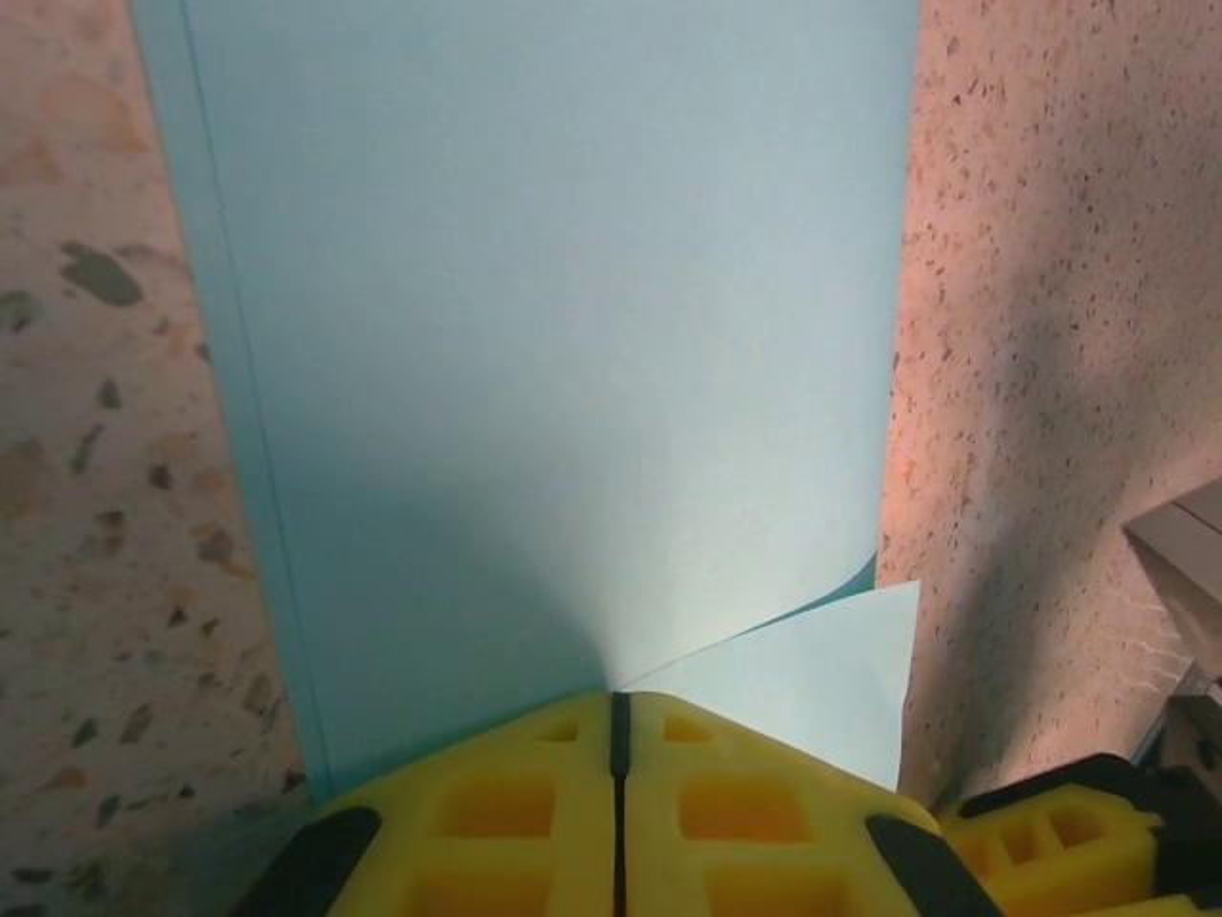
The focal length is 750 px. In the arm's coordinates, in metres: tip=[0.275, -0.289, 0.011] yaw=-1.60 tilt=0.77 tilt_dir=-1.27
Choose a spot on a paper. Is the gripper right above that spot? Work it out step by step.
Paper: at (545, 266)
Where the gripper would land: (607, 721)
Gap right in the image ≈ -0.009 m
Gap up in the image ≈ 0.057 m
Image right, in the arm's axes = (cos(yaw), sin(yaw)) = (cos(-1.60), sin(-1.60)) = (-0.029, -1.000)
Image up, in the arm's axes = (-sin(yaw), cos(yaw)) = (1.000, -0.029)
Move = gap right * image right + gap up * image up = -0.009 * (-0.029, -1.000) + 0.057 * (1.000, -0.029) = (0.057, 0.007) m
Target = tip + move = (0.275, -0.289) + (0.057, 0.007) = (0.332, -0.282) m
Length of the move = sqrt(0.057^2 + 0.007^2) = 0.057 m
Lined up (within 0.02 m)? 0.057 >= 0.02, so no
